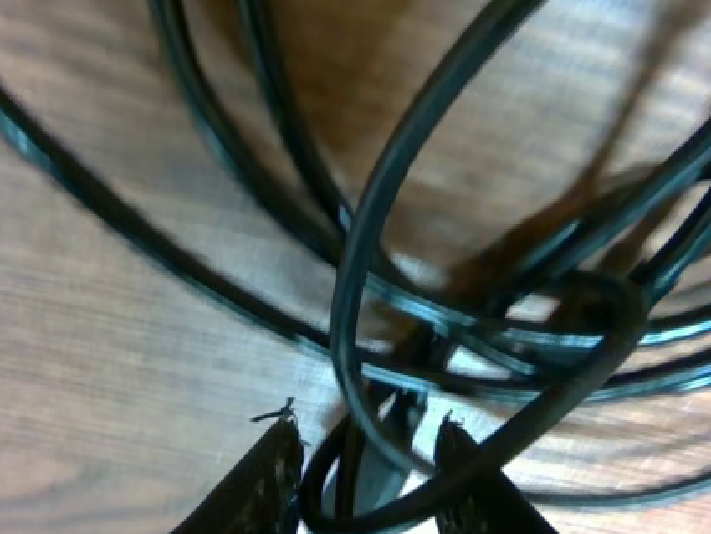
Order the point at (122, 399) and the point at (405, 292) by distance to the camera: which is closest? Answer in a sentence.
The point at (122, 399) and the point at (405, 292) differ in depth, and the closer of them is the point at (405, 292).
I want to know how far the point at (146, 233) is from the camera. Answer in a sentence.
The distance from the camera to the point at (146, 233) comes out to 0.105 metres.
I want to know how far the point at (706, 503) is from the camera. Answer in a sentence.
From the lens, the point at (706, 503) is about 0.134 metres away.
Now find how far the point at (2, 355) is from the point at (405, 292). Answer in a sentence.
The vector from the point at (405, 292) to the point at (2, 355) has a length of 0.096 metres.
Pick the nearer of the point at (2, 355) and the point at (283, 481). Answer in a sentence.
Comparing the point at (2, 355) and the point at (283, 481), the smaller distance from the camera belongs to the point at (283, 481).
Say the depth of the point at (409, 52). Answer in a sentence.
The distance between the lens and the point at (409, 52) is 0.086 metres.
